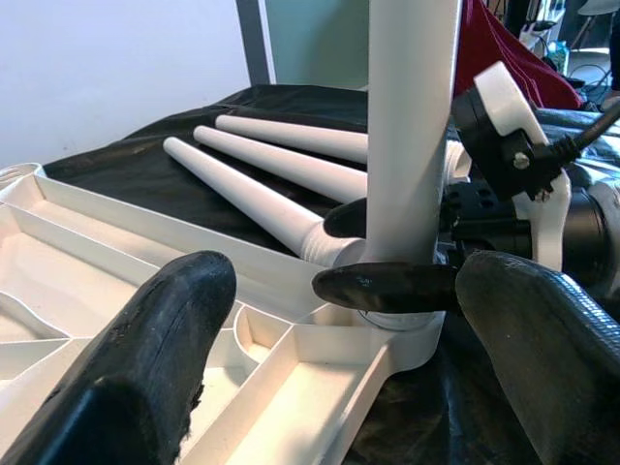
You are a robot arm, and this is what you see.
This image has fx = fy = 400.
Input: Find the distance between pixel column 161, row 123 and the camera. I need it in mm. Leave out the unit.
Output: 662
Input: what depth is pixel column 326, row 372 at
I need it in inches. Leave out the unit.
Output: 9.0
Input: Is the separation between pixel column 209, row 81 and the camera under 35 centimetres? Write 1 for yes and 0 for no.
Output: 0
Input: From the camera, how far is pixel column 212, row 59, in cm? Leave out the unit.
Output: 81.6
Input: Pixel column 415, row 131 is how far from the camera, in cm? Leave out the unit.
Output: 17.5
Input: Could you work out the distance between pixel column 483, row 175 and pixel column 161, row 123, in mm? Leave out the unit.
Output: 620
